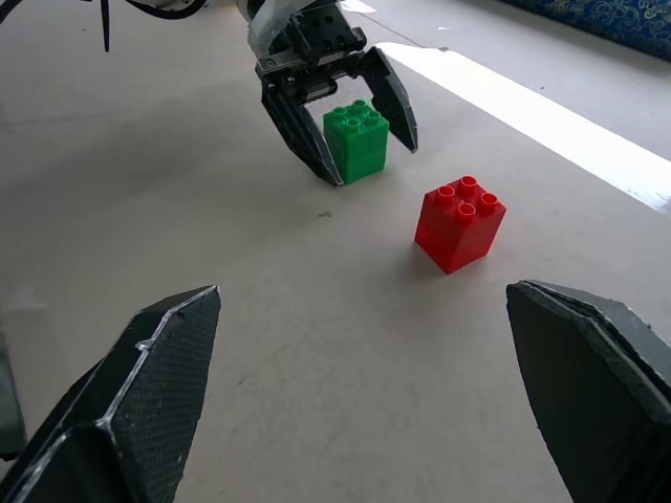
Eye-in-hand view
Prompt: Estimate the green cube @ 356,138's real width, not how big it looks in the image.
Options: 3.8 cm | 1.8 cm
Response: 3.8 cm

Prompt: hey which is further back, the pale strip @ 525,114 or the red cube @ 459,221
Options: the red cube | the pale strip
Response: the pale strip

